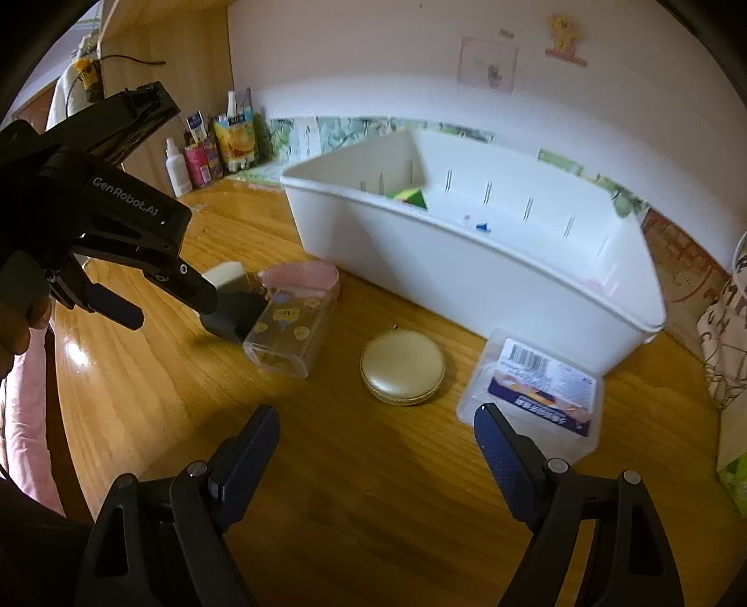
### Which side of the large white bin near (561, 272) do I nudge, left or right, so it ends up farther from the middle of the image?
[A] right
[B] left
[B] left

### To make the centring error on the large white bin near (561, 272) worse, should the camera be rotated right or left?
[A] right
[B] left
[B] left

